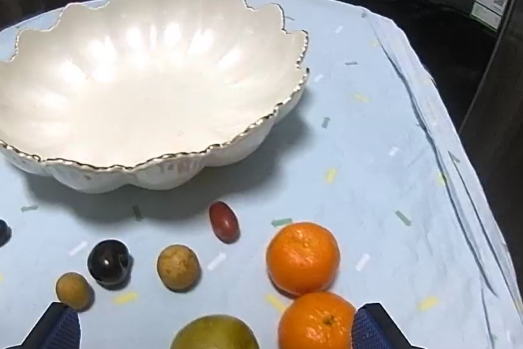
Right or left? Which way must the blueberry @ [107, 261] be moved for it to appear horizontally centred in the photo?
right

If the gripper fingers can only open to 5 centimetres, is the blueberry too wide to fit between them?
No.

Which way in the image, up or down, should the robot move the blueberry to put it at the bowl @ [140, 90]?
up

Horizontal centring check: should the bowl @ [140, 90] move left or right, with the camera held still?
right

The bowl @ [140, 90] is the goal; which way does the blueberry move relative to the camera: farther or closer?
farther

